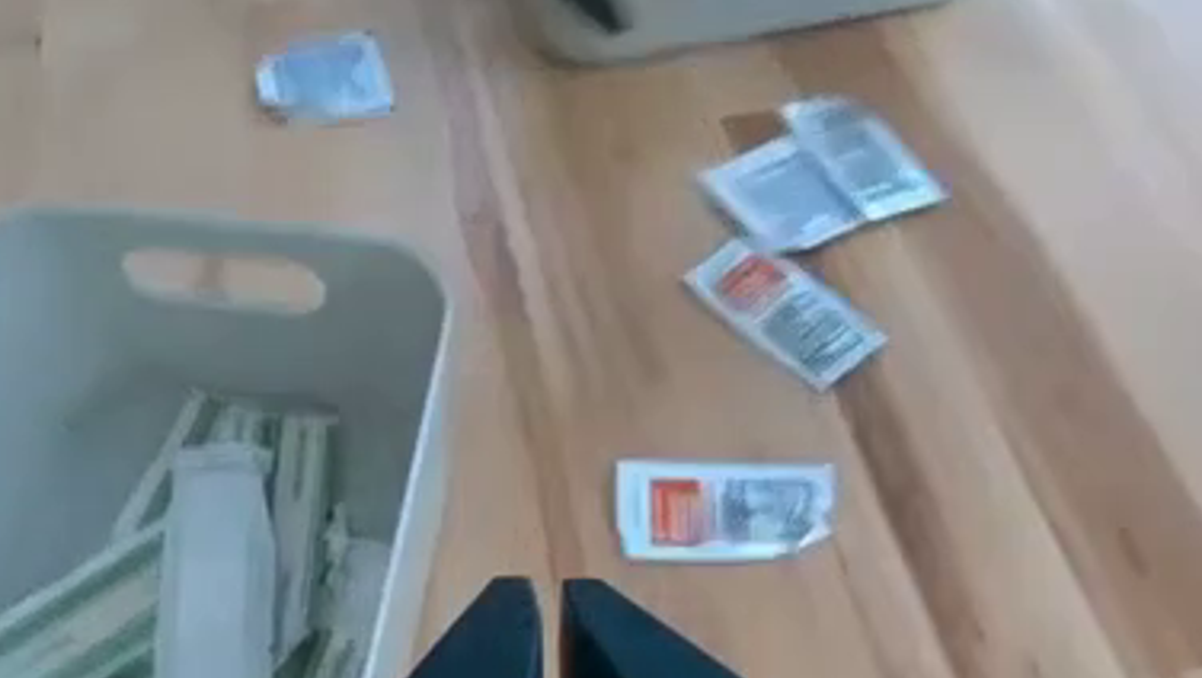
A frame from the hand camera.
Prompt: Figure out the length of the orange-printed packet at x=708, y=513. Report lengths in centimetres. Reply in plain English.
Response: Measured end to end, the orange-printed packet at x=708, y=513 is approximately 6.2 cm.

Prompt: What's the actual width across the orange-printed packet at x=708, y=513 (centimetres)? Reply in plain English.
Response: The orange-printed packet at x=708, y=513 is approximately 3.0 cm in width.

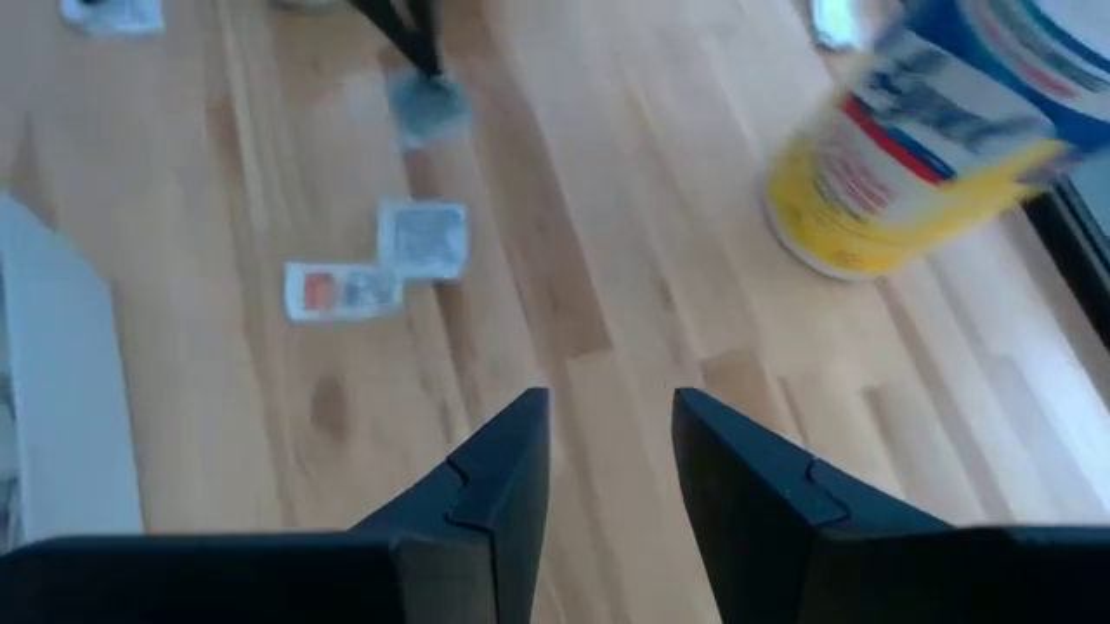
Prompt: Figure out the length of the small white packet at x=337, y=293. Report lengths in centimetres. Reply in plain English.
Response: Measured end to end, the small white packet at x=337, y=293 is approximately 6.1 cm.

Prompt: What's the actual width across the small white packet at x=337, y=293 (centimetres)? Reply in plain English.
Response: The small white packet at x=337, y=293 is approximately 3.2 cm in width.

